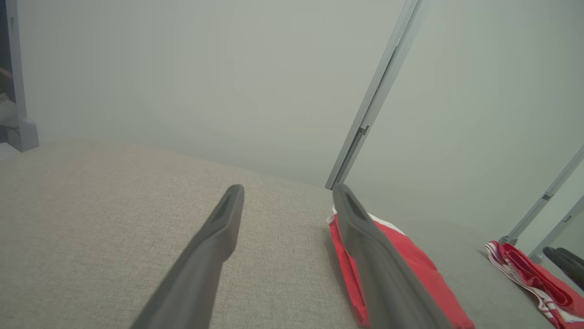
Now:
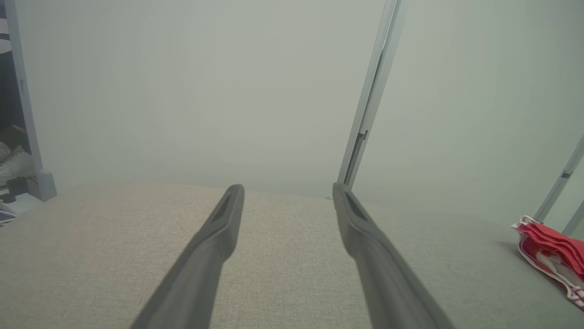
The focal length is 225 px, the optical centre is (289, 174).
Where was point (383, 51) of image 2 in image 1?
[397, 47]
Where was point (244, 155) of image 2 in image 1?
[241, 133]
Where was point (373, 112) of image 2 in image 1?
[377, 108]
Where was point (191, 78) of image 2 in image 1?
[197, 43]
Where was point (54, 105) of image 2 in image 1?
[46, 51]
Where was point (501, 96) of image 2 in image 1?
[501, 112]
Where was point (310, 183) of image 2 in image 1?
[304, 171]
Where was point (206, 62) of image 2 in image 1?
[215, 29]
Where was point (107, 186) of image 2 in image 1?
[96, 142]
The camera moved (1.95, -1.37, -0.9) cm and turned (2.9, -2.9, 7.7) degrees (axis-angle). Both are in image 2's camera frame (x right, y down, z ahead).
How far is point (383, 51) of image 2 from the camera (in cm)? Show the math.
Match in image 1: (397, 47)
Lens distortion: small
Corrected for the turn = (397, 47) rotated by (-2.9, 2.9, -7.7) degrees = (391, 45)
Parallax in x = 391 - 383 = 8 px, too small to triangulate
Depth by eye: about 69.1 cm
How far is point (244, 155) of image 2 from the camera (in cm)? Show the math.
Match in image 1: (241, 133)
Lens distortion: small
Corrected for the turn = (241, 133) rotated by (-2.9, 2.9, -7.7) degrees = (249, 151)
Parallax in x = 249 - 244 = 5 px, too small to triangulate
Depth by eye: about 75.1 cm
